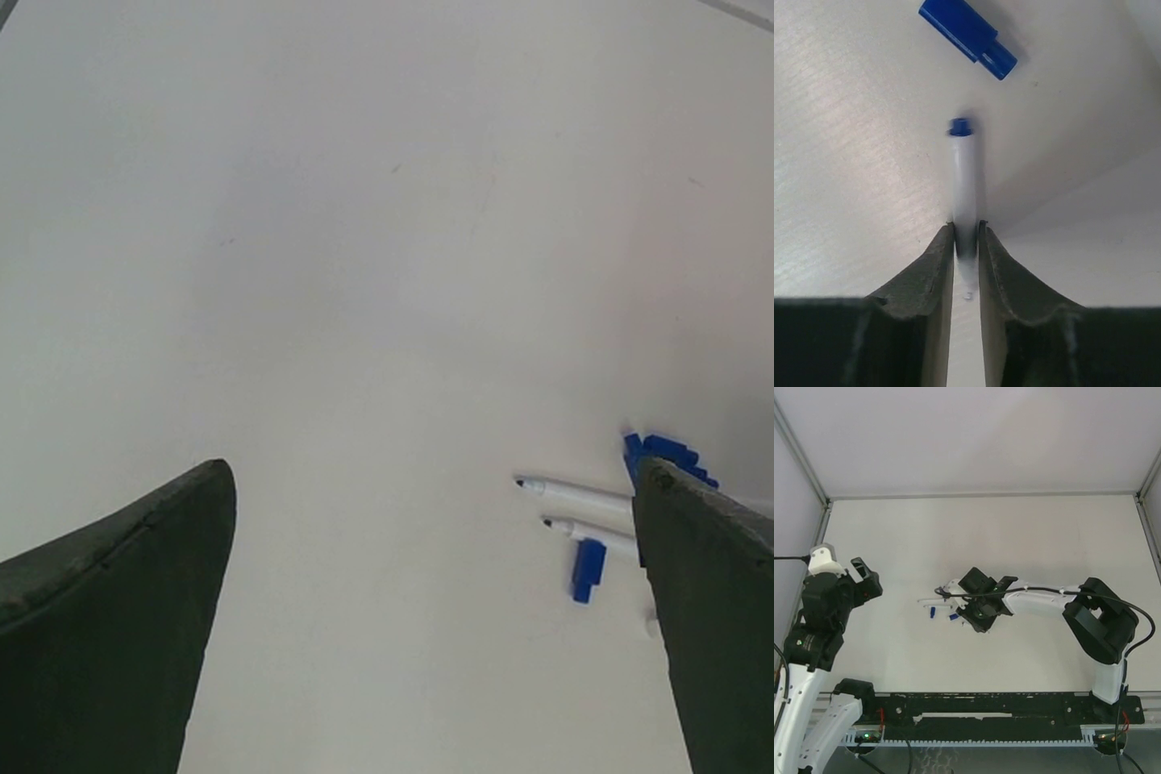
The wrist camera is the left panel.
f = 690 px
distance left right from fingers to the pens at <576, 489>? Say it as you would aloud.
Eight centimetres right.
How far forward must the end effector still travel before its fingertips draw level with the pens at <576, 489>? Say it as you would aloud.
Thirteen centimetres.
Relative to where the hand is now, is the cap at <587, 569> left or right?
Right.
